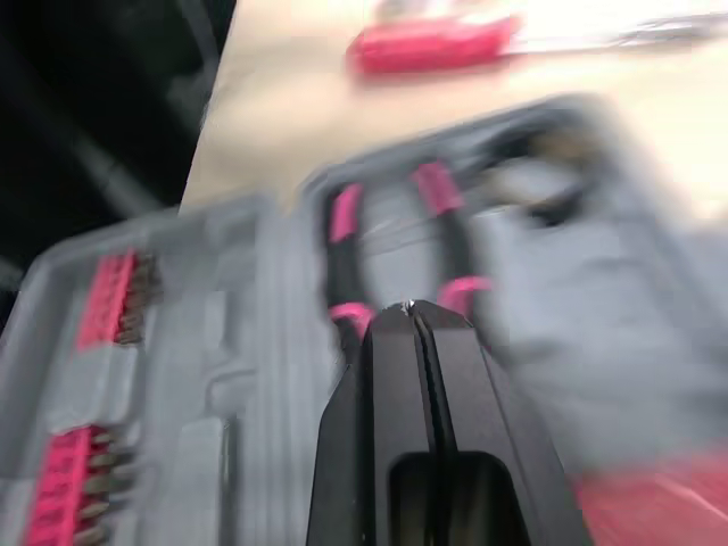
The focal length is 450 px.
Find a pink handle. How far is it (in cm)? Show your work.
Pixel: (432, 44)
Endpoints: (348, 51), (512, 39)
Size in pixels = sqrt((512 - 348)^2 + (51 - 39)^2) = 164 px
Physical size: about 8.7 cm
Depth = focal length * physical size / size in pixels = 450 * 8.7 / 164 = 23.9 cm
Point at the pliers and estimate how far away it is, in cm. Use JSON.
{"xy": [456, 245], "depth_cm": 16.2}
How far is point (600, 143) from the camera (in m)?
0.175
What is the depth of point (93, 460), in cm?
14.6
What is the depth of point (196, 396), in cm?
15.7
